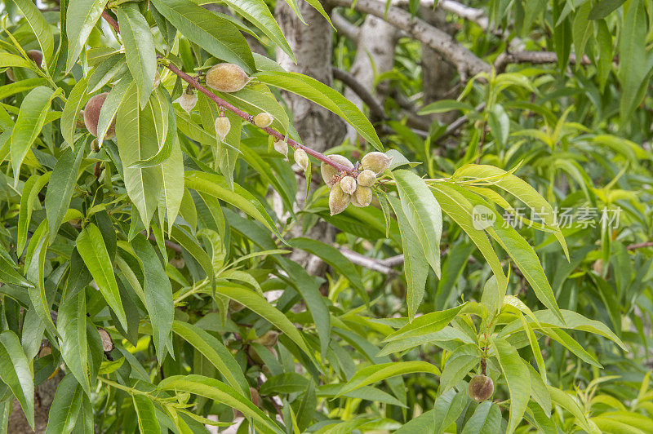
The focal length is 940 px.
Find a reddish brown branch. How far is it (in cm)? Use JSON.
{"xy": [234, 108], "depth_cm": 76.8}
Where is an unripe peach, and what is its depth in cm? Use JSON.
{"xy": [95, 115], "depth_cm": 78.3}
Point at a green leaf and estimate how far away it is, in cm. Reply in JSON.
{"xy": [137, 150], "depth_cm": 73.9}
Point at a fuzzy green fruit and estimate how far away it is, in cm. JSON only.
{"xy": [227, 77], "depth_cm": 74.3}
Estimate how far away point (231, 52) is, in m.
0.747
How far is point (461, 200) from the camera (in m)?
0.791
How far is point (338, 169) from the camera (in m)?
0.781
